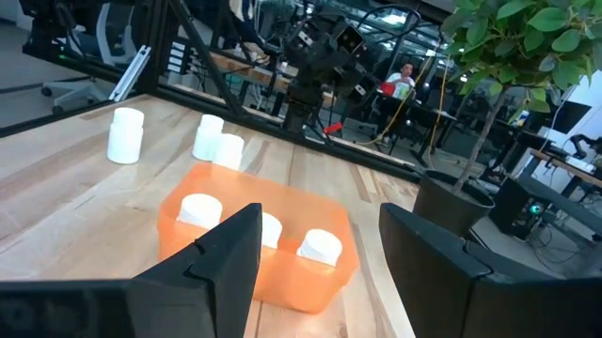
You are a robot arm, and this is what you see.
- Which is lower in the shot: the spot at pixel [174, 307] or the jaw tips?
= the spot at pixel [174, 307]
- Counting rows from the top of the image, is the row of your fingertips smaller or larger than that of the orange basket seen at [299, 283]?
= smaller
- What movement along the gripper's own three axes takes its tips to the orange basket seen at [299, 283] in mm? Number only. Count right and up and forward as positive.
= (-11, -139, +128)
